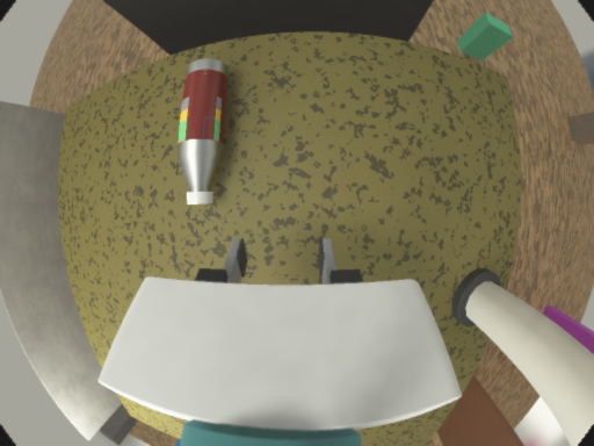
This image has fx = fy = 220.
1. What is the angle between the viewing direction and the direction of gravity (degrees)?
9°
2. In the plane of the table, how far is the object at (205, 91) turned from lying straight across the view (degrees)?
90°
